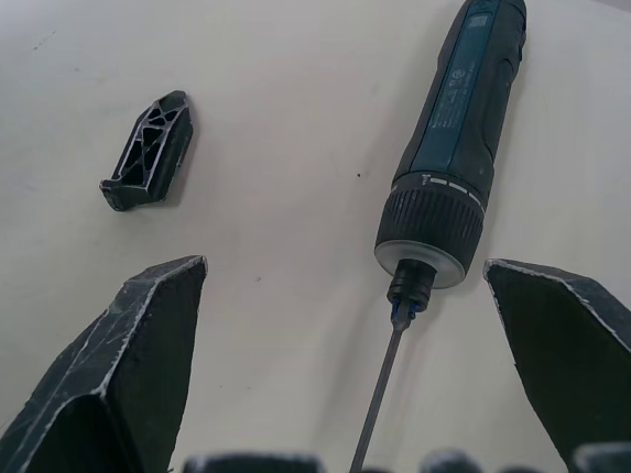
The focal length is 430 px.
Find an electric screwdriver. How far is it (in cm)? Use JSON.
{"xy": [432, 221], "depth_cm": 15.2}
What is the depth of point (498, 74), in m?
0.191
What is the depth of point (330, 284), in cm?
17.1
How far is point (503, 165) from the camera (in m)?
0.188
